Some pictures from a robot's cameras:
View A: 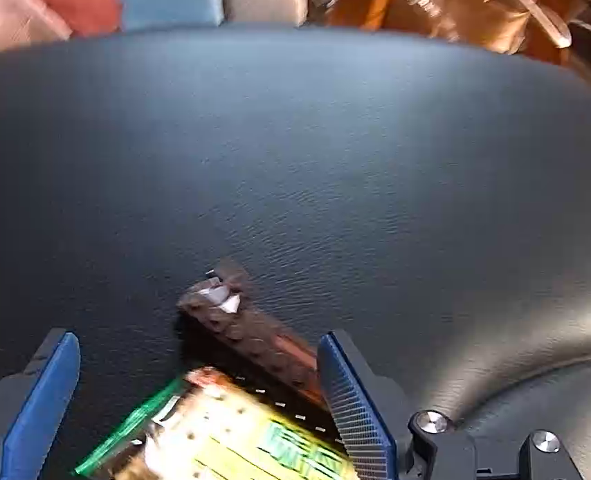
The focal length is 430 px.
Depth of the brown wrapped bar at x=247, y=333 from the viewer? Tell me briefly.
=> Estimated at 13.4 cm.
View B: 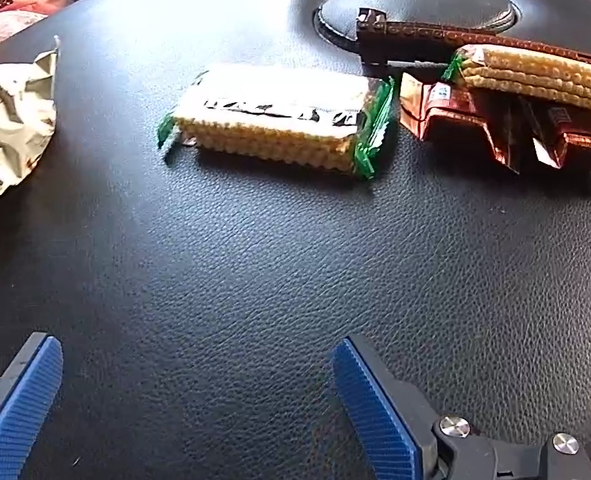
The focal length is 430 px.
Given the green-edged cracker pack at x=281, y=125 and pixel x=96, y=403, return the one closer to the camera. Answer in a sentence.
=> I'd say pixel x=96, y=403.
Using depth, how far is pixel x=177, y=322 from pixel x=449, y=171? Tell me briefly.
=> approx 12.9 cm
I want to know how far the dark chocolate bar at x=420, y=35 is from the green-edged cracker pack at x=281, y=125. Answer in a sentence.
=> That's roughly 9.6 cm.
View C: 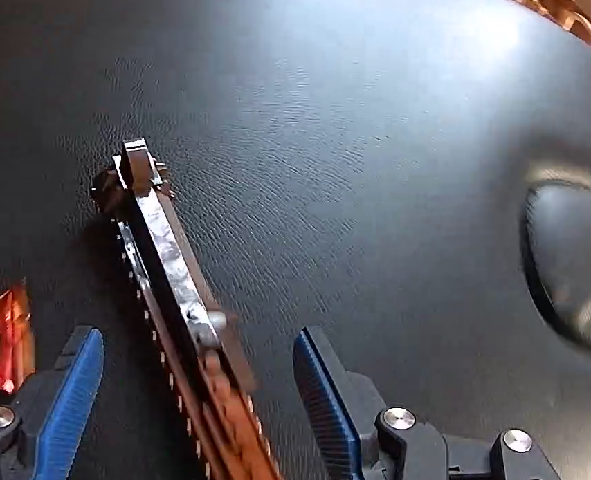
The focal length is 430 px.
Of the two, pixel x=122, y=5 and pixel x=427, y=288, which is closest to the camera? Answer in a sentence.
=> It looks like pixel x=427, y=288 is nearer.
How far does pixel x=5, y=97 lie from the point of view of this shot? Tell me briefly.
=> About 17.7 cm.
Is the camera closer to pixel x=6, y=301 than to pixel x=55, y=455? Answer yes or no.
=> No.
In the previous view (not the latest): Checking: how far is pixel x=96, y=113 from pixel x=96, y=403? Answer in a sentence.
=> I'd say 18.3 cm.
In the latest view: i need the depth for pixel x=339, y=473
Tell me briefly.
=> About 7.6 cm.
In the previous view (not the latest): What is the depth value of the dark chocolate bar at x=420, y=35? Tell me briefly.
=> Somewhere near 19.9 cm.
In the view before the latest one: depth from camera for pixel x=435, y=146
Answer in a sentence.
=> It's 18.5 cm away.
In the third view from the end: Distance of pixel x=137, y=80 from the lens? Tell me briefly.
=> About 20.7 cm from the camera.
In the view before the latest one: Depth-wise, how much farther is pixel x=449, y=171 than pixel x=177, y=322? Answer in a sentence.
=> I'd say 2.5 cm.
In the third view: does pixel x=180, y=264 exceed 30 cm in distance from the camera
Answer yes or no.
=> No.
